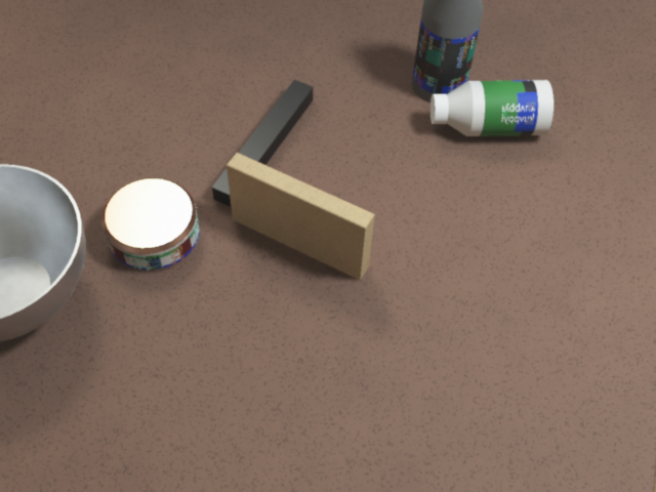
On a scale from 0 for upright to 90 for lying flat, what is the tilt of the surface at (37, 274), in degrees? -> 90
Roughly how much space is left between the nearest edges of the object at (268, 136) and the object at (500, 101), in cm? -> 12
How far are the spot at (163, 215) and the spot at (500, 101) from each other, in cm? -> 34
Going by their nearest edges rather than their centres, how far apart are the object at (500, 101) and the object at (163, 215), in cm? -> 25
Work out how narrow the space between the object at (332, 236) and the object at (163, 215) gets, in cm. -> 3
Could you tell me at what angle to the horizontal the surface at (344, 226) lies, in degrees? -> 90
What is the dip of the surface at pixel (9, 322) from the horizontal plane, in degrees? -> 88
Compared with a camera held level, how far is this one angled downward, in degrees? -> 55
